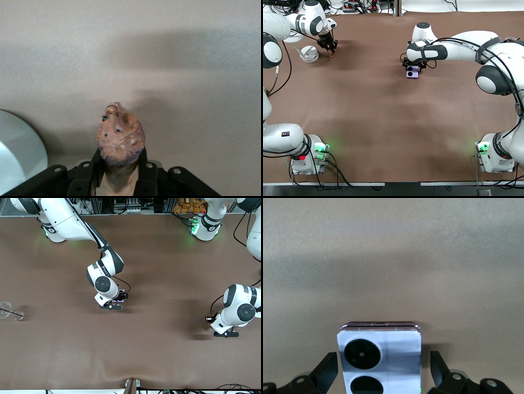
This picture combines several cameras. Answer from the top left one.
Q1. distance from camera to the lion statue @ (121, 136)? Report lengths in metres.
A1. 0.108m.

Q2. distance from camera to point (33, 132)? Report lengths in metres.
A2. 0.174m.

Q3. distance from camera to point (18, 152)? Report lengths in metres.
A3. 0.149m.

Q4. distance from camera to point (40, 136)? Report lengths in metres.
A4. 0.180m.

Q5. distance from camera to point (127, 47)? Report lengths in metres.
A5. 0.147m.

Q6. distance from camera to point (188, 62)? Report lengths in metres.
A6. 0.147m.

